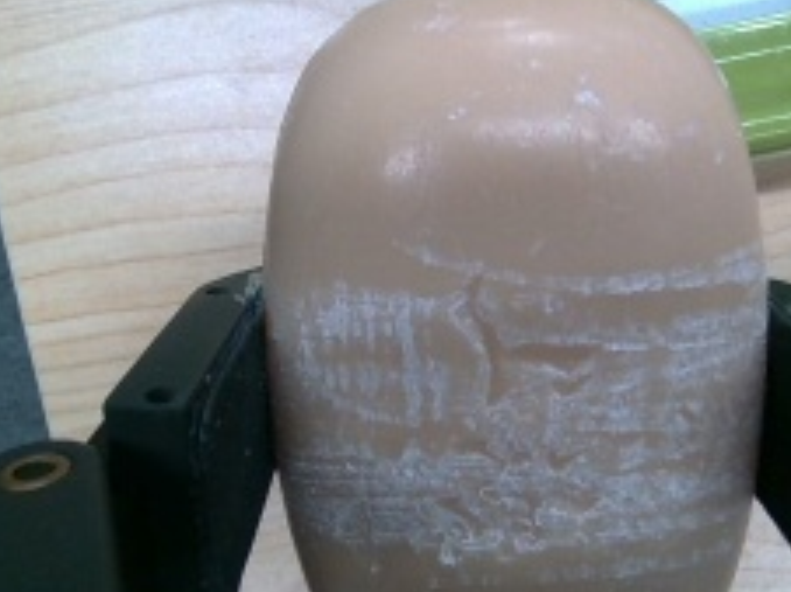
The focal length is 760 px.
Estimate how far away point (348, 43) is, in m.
0.079
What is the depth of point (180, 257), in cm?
16.5
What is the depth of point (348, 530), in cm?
8.0
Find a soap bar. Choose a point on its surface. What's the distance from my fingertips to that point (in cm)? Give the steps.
Where the fingertips would meet: pixel (495, 329), depth ≈ 11.2 cm
Soap bar: pixel (516, 271), depth ≈ 7.2 cm
Ahead = object depth - fingertip depth = 7.2 - 11.2 = -4.0 cm
Right of the fingertips ≈ -0.2 cm
Down from the fingertips ≈ -0.6 cm
Total distance = √(ahead² + right² + down²) = √((-4.0)² + (-0.2)² + (-0.6)²) = 4.0 cm
